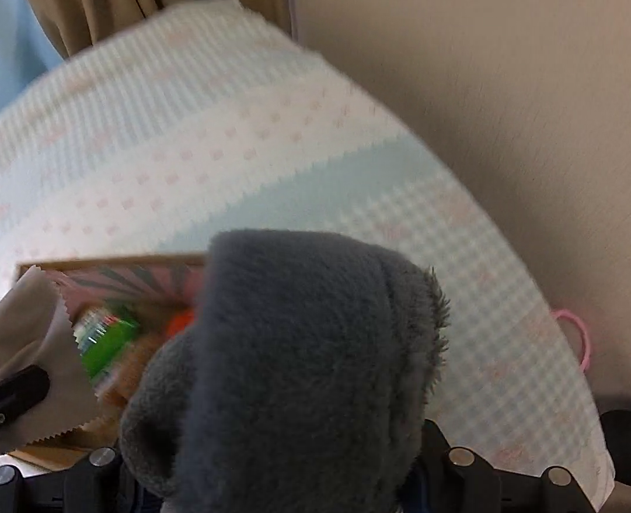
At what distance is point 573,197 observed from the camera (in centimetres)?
36.9

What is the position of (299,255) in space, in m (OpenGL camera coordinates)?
(-0.004, 0.000, -0.080)

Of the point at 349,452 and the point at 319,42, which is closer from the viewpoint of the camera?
the point at 349,452

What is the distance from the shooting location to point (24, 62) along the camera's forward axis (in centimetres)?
59.6

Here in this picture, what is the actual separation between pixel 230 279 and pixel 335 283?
0.02 metres

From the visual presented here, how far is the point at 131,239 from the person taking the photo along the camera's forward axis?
1.195ft

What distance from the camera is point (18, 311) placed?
0.13 m

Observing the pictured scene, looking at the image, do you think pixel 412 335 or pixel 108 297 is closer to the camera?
pixel 412 335

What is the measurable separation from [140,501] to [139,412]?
2.1 cm

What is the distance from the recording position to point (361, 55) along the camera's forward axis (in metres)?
0.62

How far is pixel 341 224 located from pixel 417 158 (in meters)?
0.14

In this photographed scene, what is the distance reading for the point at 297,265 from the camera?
0.08 m

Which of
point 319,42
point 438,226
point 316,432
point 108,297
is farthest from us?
point 319,42

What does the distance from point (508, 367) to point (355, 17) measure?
0.62 m

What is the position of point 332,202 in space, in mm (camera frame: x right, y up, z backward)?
(18, 57, -377)

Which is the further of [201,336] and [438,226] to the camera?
[438,226]

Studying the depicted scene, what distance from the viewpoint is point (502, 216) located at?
0.50m

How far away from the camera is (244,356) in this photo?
67mm

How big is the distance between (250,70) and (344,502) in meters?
0.55

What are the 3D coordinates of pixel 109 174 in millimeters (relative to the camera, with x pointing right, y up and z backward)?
(-267, 115, -409)

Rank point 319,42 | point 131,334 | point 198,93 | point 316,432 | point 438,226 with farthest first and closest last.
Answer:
point 319,42
point 198,93
point 438,226
point 131,334
point 316,432

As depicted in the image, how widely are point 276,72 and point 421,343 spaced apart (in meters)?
0.50

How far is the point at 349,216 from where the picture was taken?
36.9 centimetres
